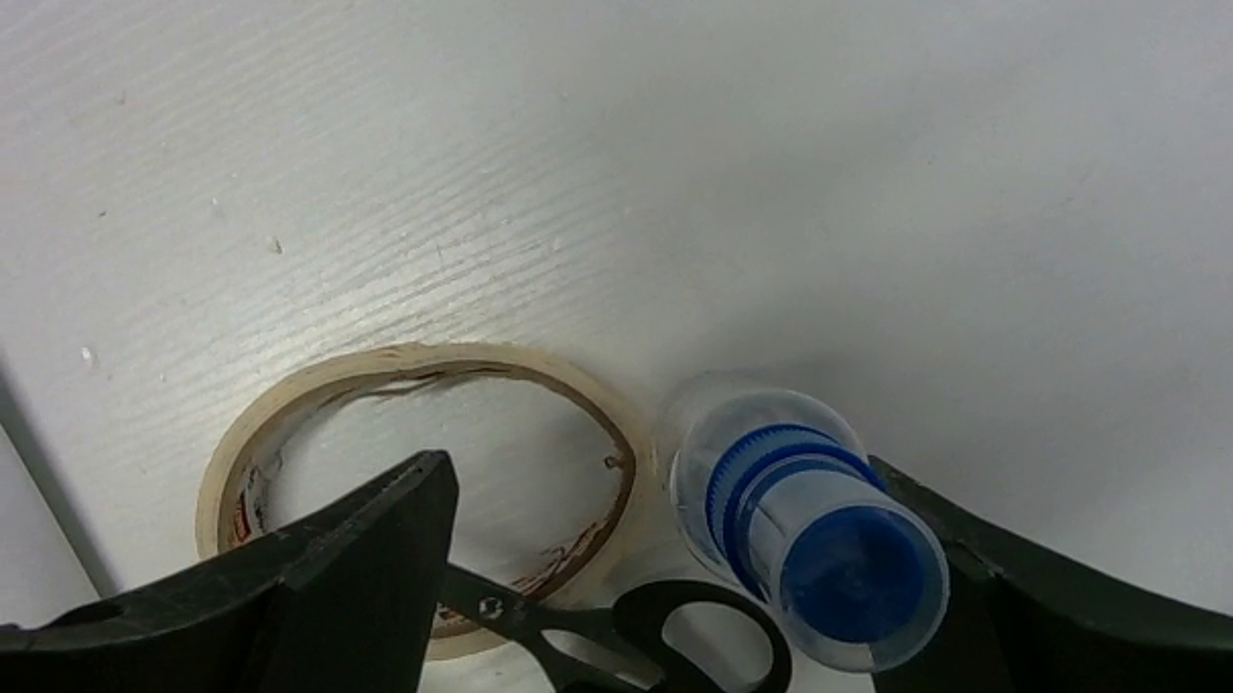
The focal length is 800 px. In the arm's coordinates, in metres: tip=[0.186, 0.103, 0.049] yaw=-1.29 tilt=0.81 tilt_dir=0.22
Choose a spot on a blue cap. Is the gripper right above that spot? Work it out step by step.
Blue cap: at (813, 539)
Spot straight below the gripper: (634, 443)
Gap right in the image ≈ 0.014 m
Gap up in the image ≈ 0.005 m, after correcting for the viewing angle (in raw pixels, the point is below the landing spot)
Image right, in the arm's axes = (cos(yaw), sin(yaw)) = (cos(-1.29), sin(-1.29)) = (0.277, -0.961)
Image up, in the arm's axes = (-sin(yaw), cos(yaw)) = (0.961, 0.277)
Move = gap right × image right + gap up × image up = 0.014 × (0.277, -0.961) + 0.005 × (0.961, 0.277) = (0.009, -0.012) m
New position = tip + move = (0.186, 0.103) + (0.009, -0.012) = (0.195, 0.091) m
Distance to move = √(0.009² + (-0.012)²) = 0.015 m
Lined up (within 0.02 m)? 0.015 < 0.02, so yes
